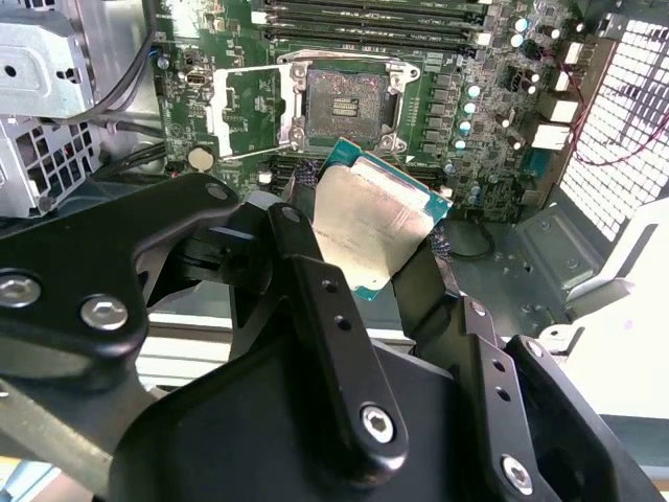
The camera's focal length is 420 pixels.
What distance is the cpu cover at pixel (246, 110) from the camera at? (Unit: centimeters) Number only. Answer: 31.7
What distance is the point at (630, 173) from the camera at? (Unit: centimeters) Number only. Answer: 23.5
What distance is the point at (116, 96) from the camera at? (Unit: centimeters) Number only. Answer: 25.8
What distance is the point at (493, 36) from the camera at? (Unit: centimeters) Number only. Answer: 28.1
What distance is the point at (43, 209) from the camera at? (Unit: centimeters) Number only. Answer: 28.6
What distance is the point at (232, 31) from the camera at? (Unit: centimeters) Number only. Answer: 28.6
